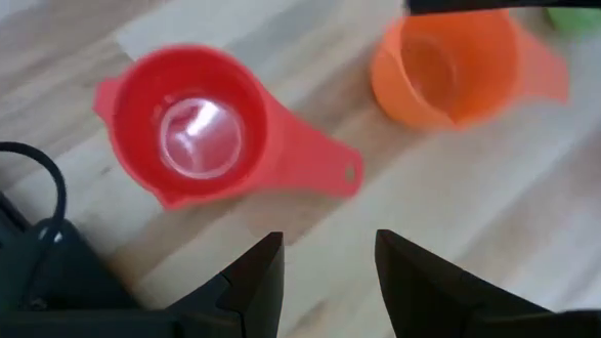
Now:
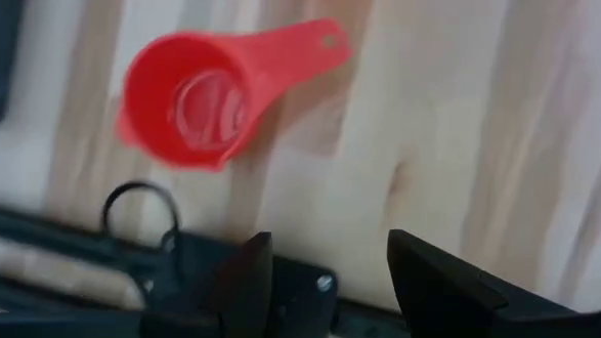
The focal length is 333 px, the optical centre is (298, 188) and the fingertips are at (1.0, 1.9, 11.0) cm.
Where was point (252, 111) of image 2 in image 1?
[246, 180]
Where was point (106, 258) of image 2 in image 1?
out of view
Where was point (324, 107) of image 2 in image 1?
[298, 211]
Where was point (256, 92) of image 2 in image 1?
[262, 170]
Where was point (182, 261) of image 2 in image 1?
[47, 259]
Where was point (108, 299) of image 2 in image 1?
out of view
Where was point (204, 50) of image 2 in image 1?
[244, 91]
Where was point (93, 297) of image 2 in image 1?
out of view
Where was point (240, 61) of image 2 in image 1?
[268, 129]
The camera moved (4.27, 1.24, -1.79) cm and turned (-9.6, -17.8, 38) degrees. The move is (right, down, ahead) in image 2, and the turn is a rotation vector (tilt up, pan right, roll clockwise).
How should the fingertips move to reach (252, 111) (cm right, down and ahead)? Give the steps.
Same point in image 1: (246, 180)
Lens distortion: small
Corrected for the turn = (246, 180) rotated by (9.6, 17.8, -38) degrees = (331, 128)
Disparity in x = 331 - 252 = 79 px
Pixels from centre = 331 - 298 = 33 px
Depth = (focal length * move right - pixels from centre * move ahead) / disparity = (333 * 4.27 - 33 * (-1.79)) / 79 = (1421.91 - (-59.07)) / 79 = 1480.98 / 79 = 18.7 cm
Right of the camera = (x - centre x) * depth / focal length = (252 - 298) * 18.7 / 333 = -2.6 cm
Down from the camera = (y - centre y) * depth / focal length = (111 - 188) * 18.7 / 333 = -4.3 cm
Offset = (right, down, depth) - fingertips = (-2.6, -4.3, 18.7) - (1.0, 1.9, 11.0) = (-3.6, -6.2, 7.7) cm
If I closed now, would that point be between the fingertips? no
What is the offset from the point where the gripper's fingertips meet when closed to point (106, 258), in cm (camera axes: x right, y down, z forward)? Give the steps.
Same point in image 1: out of view, so can't triangulate
Estimated depth ≈ 22.4 cm
Right of the camera = (x - centre x) * depth / focal length = (106 - 298) * 22.4 / 333 = -12.9 cm
Down from the camera = (y - centre y) * depth / focal length = (258 - 188) * 22.4 / 333 = 4.7 cm
Offset = (right, down, depth) - fingertips = (-12.9, 4.7, 22.4) - (1.0, 1.9, 11.0) = (-13.9, 2.8, 11.4) cm
If I closed now, would that point be between the fingertips? no
